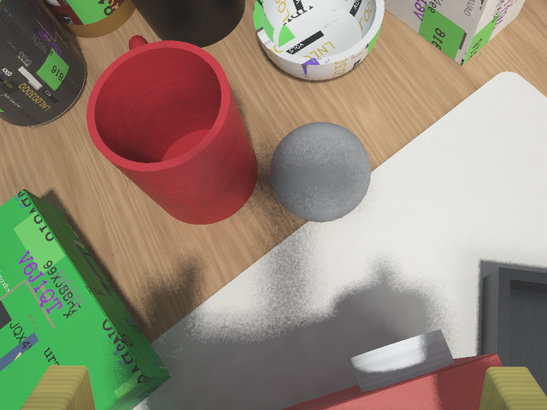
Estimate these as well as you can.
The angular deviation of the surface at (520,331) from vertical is 90°.
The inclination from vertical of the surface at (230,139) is 0°.
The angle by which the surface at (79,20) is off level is 90°.
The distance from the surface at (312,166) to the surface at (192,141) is 11.0 centimetres.
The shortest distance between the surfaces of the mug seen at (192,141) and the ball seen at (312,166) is 1.4 centimetres.
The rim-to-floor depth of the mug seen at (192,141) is 8.7 centimetres.
